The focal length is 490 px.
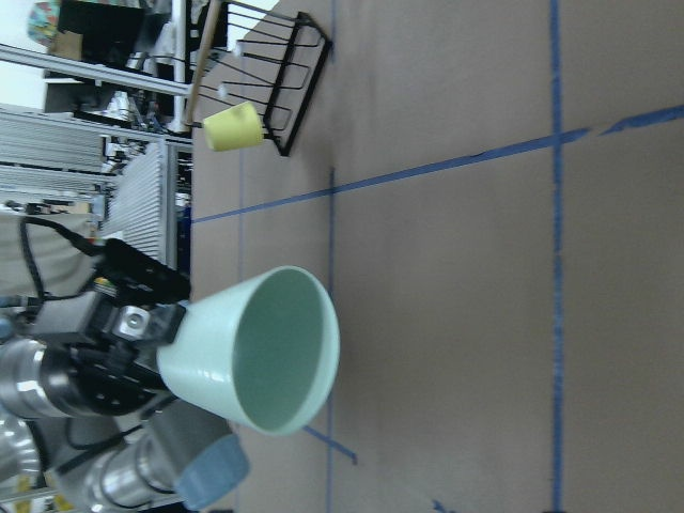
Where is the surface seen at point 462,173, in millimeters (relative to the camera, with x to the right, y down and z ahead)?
(133, -91, 553)

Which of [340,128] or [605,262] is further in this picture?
[340,128]

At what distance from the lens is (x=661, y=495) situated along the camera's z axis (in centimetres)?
37.1

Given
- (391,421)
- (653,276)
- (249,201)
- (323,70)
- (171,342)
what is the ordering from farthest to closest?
(249,201), (323,70), (391,421), (653,276), (171,342)

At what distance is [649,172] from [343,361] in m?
0.49

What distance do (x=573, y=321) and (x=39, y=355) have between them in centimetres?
45.5

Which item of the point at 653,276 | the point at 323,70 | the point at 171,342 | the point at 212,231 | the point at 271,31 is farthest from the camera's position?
the point at 212,231

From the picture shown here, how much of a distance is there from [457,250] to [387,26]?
0.34m

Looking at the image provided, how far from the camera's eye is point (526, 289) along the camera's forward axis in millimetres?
478

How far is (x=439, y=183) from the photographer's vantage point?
1.914ft

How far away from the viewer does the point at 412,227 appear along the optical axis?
62.5 centimetres

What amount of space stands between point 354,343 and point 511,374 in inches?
11.16

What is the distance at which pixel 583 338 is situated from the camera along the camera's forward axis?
0.43 metres

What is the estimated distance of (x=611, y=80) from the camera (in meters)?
0.41

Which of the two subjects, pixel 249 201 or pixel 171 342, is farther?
pixel 249 201

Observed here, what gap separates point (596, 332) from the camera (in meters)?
0.42

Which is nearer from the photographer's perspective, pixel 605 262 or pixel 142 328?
pixel 142 328

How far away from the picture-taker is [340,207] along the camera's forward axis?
0.77 meters

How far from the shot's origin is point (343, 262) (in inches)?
29.85

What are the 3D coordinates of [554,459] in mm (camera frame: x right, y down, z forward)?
(192, 186, 449)

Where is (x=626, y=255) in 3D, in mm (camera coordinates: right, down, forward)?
(228, 1, 397)

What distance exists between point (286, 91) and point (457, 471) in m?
0.71

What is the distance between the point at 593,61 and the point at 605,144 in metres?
0.07
